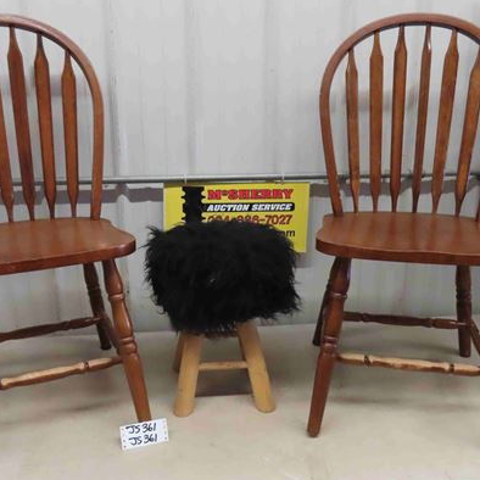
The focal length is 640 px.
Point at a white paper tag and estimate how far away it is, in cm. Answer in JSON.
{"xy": [144, 434], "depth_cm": 128.7}
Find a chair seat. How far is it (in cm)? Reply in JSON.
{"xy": [20, 247], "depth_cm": 121.4}
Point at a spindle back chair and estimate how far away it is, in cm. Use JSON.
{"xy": [14, 233], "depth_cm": 132.1}
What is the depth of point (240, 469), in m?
1.22
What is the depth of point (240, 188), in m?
1.62
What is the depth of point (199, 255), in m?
1.24
